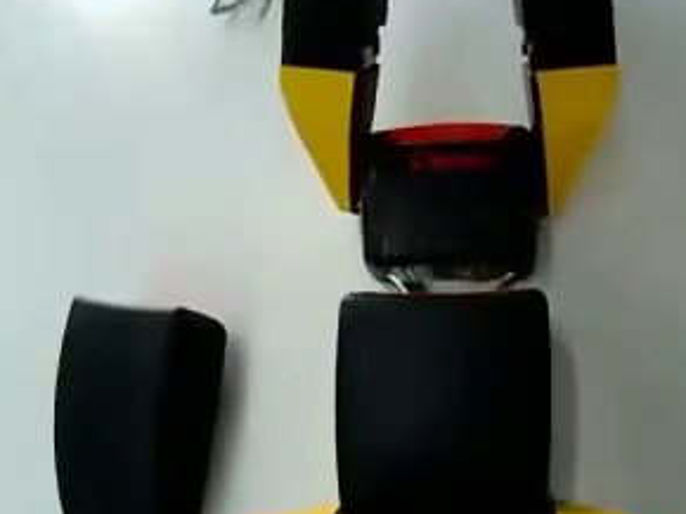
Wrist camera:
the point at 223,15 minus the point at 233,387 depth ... 0.081 m.
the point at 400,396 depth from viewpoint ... 0.107 m.
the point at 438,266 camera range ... 0.130 m.
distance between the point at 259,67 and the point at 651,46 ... 0.165 m.
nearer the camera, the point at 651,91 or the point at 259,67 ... The point at 651,91.
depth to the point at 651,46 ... 0.161 m.
